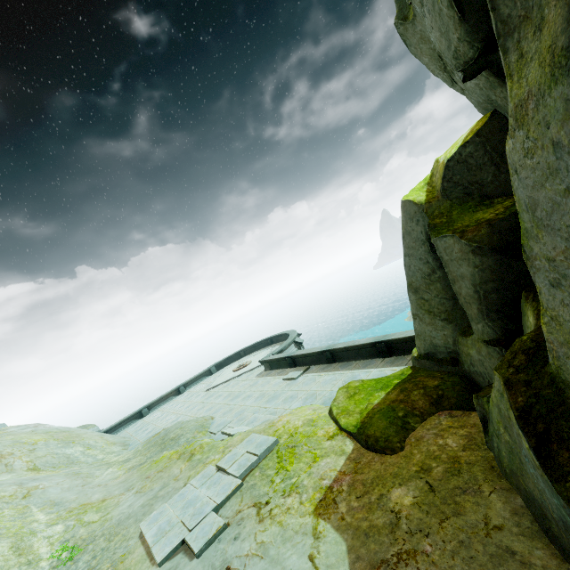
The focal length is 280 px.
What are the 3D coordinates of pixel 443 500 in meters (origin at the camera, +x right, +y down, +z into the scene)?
(2.69, 3.63, 4.82)

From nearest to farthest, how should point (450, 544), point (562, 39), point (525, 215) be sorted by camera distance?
point (562, 39), point (525, 215), point (450, 544)

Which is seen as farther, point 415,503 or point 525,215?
point 415,503

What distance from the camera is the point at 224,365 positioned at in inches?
1265

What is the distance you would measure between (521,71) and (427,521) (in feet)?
20.8

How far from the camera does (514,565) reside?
3574mm

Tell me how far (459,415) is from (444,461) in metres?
1.48

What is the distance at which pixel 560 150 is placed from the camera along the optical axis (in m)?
2.79

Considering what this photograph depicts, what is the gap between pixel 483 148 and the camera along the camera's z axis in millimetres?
6586

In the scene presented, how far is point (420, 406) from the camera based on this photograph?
737cm

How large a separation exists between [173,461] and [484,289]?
12777 mm

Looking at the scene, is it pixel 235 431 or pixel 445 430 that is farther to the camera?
pixel 235 431

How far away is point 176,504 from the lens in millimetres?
8344

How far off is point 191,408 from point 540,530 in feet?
69.4

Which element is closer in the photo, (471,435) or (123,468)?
(471,435)

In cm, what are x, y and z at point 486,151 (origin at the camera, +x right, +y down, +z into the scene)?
(464, -306, 655)

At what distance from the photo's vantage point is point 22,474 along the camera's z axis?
47.7ft

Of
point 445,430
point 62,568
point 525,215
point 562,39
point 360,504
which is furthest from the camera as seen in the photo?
point 62,568

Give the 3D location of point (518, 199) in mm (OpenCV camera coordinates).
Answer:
(3031, -1114, 3695)

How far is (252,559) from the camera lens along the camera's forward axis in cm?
548

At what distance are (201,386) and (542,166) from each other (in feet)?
94.3

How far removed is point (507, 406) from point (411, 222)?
5501 mm

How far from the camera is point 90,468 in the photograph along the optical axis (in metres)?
15.1
